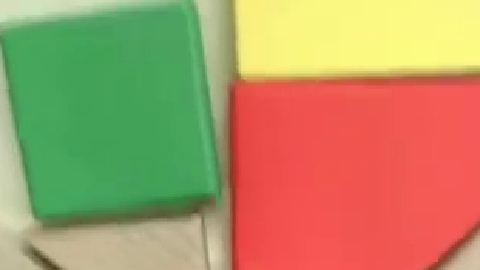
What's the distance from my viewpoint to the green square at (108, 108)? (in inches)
I'd estimate 4.9 inches.
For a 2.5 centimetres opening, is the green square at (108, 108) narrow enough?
No.
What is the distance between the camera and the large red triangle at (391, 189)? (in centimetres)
Maybe 12.5 centimetres.
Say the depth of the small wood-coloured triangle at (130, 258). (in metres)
It's roughly 0.137 metres from the lens.
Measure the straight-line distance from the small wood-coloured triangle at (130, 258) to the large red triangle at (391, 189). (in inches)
Best guess: 2.0 inches.
